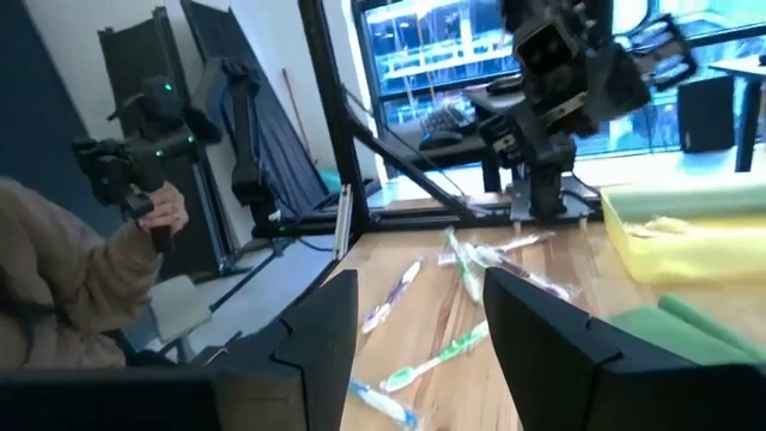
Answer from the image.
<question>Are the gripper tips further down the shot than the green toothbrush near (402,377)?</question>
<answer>no</answer>
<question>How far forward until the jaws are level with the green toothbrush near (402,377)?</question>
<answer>22.8 centimeters</answer>
